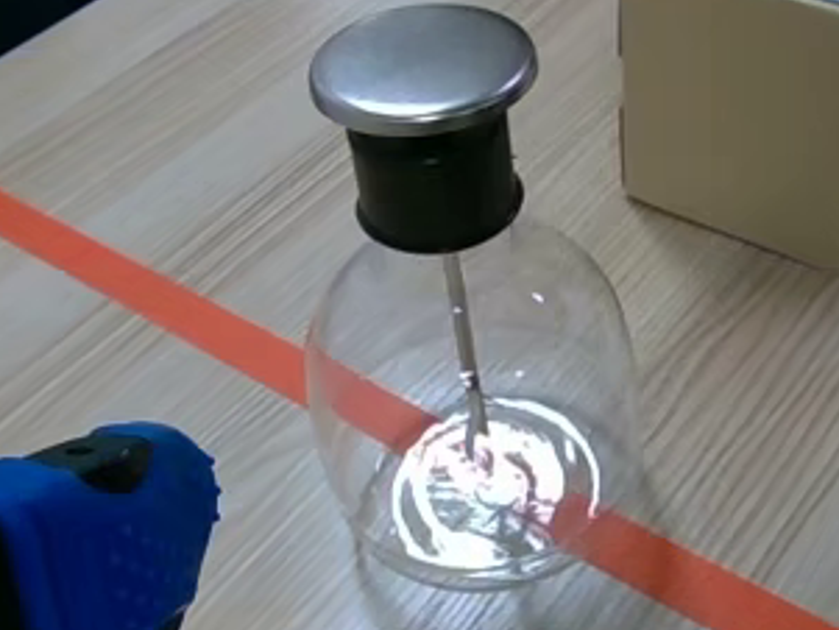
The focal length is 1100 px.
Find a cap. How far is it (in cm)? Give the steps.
Pixel: (422, 82)
Opposite edges: (423, 6), (423, 252)
Span in pixels = 252 − 6 = 246 px
True span ≈ 5.5 cm
Depth = focal length × true span ÷ span in pixels = 1100 × 5.5 ÷ 246 = 24.6 cm
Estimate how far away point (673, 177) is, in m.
0.416
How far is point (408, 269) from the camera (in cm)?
26.3
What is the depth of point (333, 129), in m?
0.483
